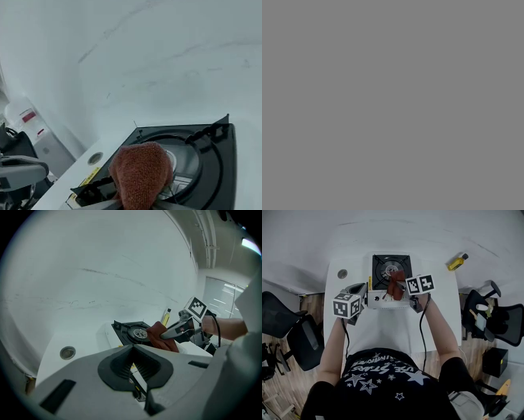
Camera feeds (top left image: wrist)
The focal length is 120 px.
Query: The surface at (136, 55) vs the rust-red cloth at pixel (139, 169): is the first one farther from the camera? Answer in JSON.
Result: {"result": true}
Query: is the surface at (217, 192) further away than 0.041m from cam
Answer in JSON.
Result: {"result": true}
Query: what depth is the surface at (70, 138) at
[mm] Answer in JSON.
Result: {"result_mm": 852}
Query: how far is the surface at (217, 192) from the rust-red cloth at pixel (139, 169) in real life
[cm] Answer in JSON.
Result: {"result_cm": 8.7}
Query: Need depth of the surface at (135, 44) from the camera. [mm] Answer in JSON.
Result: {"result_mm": 252}
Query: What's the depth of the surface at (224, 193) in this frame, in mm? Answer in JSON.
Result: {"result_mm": 76}
